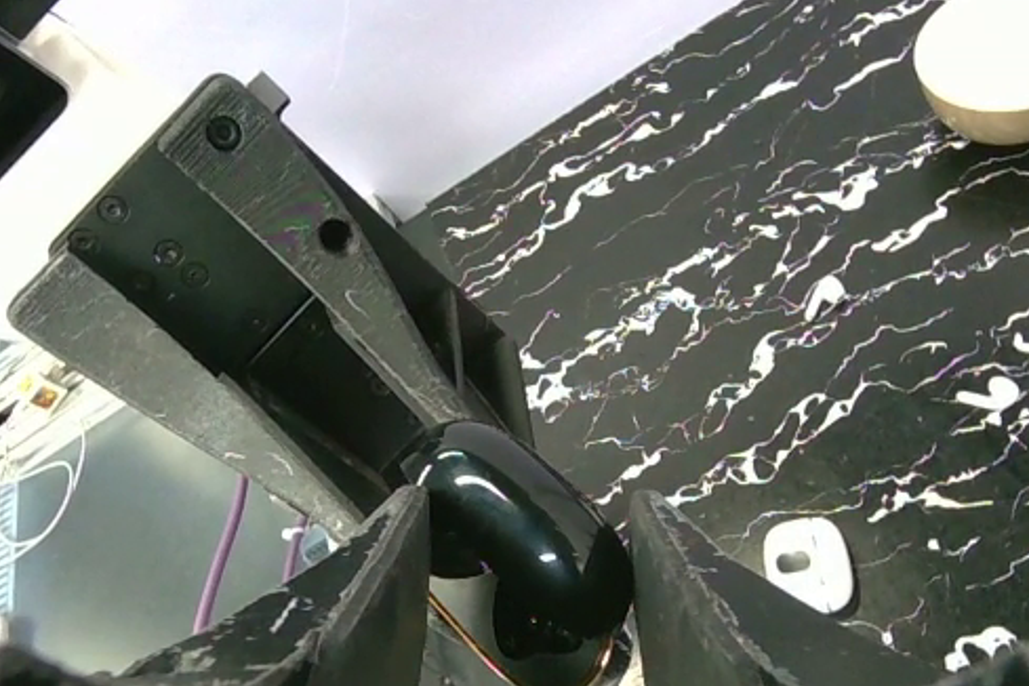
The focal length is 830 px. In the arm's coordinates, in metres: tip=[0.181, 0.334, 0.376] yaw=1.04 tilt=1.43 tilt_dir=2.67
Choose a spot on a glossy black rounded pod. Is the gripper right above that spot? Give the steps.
Glossy black rounded pod: at (533, 571)
Going straight down, the gripper lands at: (528, 499)
Gap right in the image ≈ 0.002 m
Gap up in the image ≈ -0.014 m
Image right, in the arm's axes = (cos(yaw), sin(yaw)) = (cos(1.04), sin(1.04)) = (0.506, 0.862)
Image up, in the arm's axes = (-sin(yaw), cos(yaw)) = (-0.862, 0.506)
Move = gap right × image right + gap up × image up = 0.002 × (0.506, 0.862) + (-0.014) × (-0.862, 0.506) = (0.013, -0.005) m
Target = tip + move = (0.181, 0.334) + (0.013, -0.005) = (0.194, 0.329) m
Distance to move = √(0.013² + (-0.005)²) = 0.014 m
Lined up (within 0.02 m)? 0.014 < 0.02, so yes
